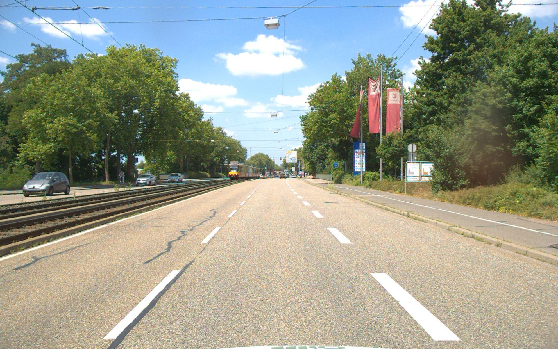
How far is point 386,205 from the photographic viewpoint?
20667 mm

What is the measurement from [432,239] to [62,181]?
29216mm

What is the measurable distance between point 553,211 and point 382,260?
27.6 ft

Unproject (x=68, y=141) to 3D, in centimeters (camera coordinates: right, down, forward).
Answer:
(-2303, -306, 5024)

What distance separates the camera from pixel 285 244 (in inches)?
387

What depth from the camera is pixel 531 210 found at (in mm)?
14564

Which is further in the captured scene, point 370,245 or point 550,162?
point 550,162

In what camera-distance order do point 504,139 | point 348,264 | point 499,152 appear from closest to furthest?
point 348,264 → point 499,152 → point 504,139

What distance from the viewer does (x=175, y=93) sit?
7246cm

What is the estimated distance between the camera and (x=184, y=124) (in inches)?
2928

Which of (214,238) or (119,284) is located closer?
(119,284)

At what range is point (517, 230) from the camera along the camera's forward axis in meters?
11.5

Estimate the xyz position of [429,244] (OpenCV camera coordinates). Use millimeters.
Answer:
(3115, 1480, 10006)

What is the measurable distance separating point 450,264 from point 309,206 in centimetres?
1327

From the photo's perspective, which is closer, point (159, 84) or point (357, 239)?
point (357, 239)

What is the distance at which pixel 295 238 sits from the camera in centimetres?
1082

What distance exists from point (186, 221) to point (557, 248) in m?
9.86

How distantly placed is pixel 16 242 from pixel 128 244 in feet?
9.14

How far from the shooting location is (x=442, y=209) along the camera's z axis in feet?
57.4

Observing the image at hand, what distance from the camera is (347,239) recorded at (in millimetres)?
10666

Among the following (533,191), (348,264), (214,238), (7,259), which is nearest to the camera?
(348,264)

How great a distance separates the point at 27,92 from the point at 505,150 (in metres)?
44.3

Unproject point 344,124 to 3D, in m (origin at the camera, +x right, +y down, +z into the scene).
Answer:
(7.14, -5.23, 55.12)
